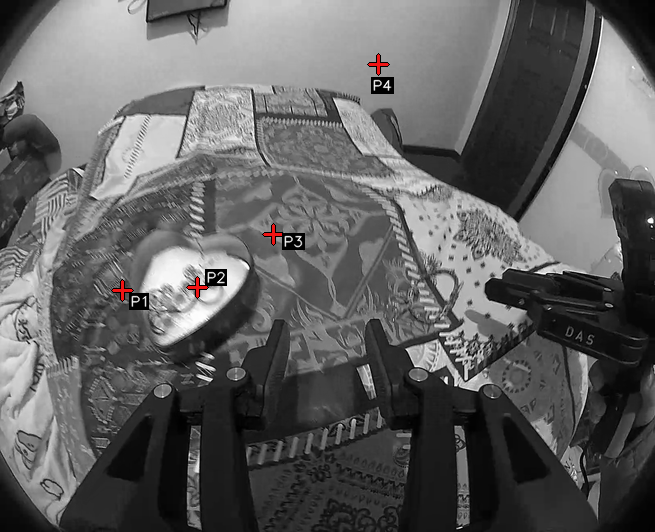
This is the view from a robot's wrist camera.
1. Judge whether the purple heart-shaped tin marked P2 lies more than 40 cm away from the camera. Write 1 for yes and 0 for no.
0
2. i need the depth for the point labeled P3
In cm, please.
about 21.6 cm
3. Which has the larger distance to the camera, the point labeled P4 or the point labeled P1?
the point labeled P4
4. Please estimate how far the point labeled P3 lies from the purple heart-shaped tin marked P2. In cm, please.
about 8.3 cm
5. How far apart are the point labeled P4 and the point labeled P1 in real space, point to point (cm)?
about 163.0 cm
